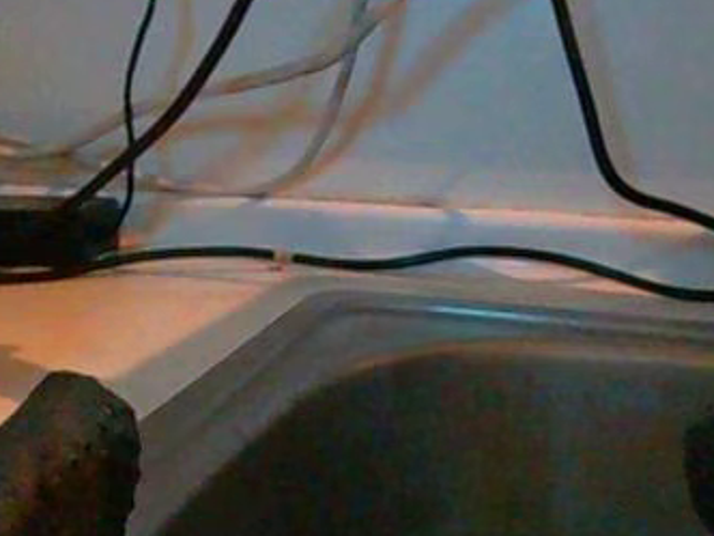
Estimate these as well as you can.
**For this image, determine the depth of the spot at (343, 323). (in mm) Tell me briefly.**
From where the picture was taken, the spot at (343, 323) is about 401 mm away.

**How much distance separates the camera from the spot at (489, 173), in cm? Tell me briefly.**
The range from the camera to the spot at (489, 173) is 47.5 cm.

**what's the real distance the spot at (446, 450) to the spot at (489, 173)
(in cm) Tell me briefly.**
The distance of the spot at (446, 450) from the spot at (489, 173) is about 16.8 cm.

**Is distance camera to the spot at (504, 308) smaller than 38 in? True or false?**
true

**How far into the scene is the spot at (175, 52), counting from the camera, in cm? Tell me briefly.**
The z-distance from the camera to the spot at (175, 52) is 49.9 cm.

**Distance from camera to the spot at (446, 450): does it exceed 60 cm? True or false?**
false

